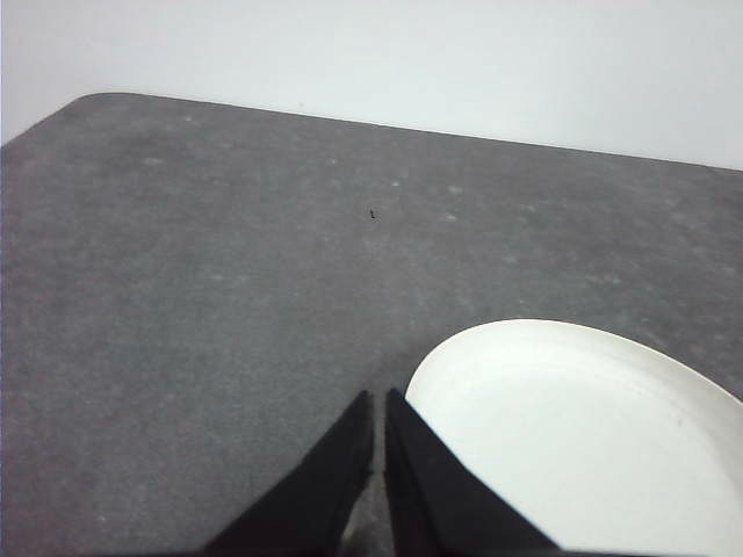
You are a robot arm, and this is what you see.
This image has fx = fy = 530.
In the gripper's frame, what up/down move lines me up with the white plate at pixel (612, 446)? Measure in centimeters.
11.3 down
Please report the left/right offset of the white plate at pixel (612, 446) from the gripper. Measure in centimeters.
12.4 to the right
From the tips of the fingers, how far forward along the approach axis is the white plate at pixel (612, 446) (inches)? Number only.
5.2
